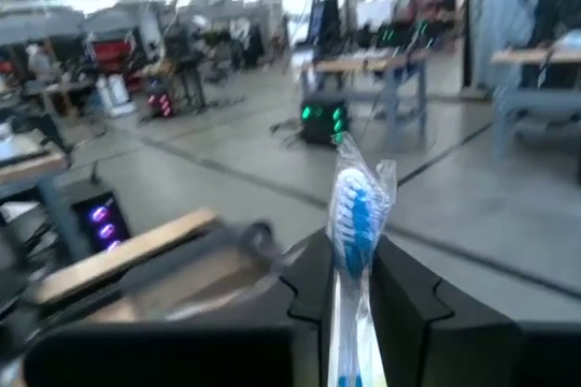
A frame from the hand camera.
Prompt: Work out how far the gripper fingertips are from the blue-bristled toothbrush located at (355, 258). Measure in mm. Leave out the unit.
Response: 8

